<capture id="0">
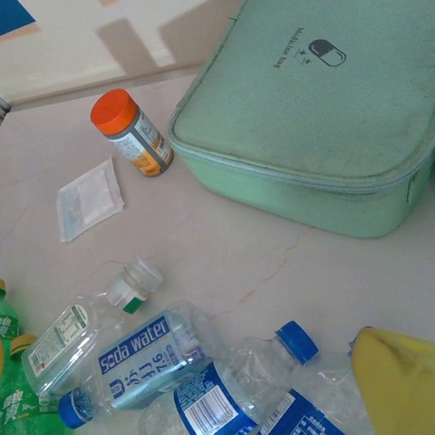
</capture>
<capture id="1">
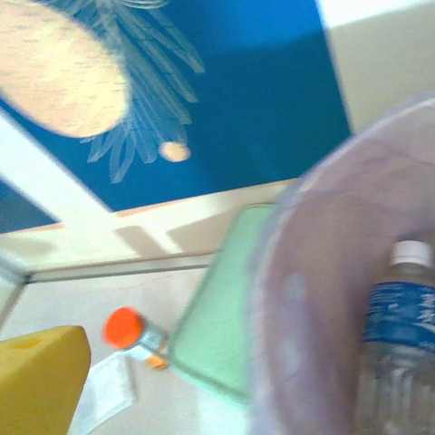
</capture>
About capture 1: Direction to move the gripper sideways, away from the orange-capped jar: right.
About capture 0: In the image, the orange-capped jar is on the left.
